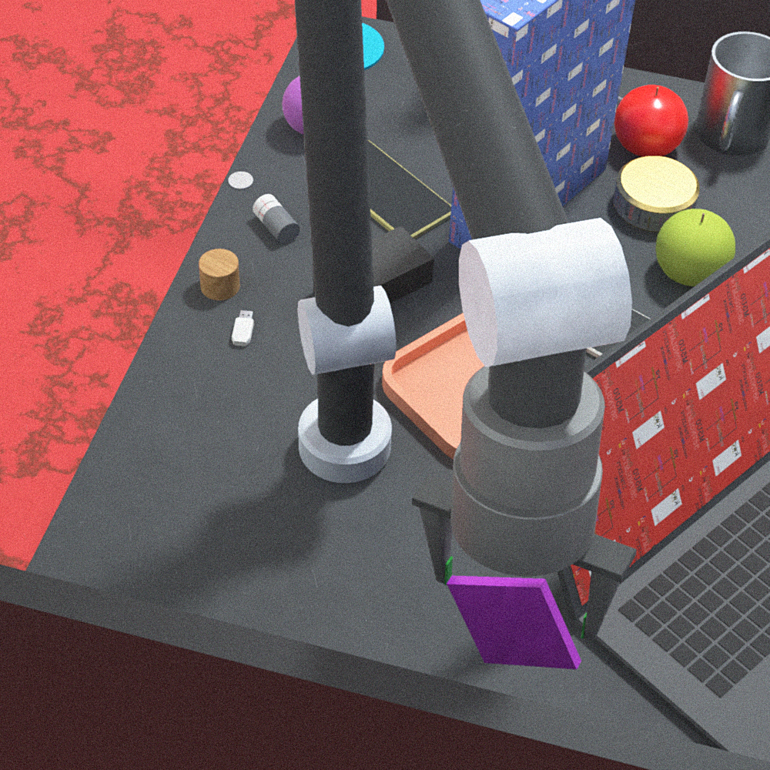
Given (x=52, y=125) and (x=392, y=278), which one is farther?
(x=52, y=125)

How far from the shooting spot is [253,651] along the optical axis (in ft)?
2.65

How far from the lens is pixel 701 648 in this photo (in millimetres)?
1341

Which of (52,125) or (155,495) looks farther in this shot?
(52,125)

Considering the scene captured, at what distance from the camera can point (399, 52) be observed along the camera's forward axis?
6.083 ft

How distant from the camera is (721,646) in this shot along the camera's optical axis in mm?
1344

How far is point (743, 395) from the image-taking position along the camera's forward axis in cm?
142.5

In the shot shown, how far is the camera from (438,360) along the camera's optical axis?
1.55 m

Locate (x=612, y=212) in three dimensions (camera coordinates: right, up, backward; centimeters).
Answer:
(23.6, 17.8, -169.3)

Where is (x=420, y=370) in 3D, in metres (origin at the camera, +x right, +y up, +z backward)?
(0.034, 0.013, -1.542)

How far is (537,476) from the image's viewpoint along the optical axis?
33.34 inches

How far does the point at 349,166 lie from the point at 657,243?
1.539 feet

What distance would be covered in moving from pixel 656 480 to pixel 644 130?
474mm

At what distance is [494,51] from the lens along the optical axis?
86.9 centimetres

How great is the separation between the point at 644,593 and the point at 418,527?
202 millimetres

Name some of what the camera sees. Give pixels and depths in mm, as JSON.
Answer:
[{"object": "battery", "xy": [276, 219], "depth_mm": 1638}, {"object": "mug", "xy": [736, 98], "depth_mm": 1681}]

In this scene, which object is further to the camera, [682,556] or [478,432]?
[682,556]

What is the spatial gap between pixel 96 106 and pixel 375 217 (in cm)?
140.3
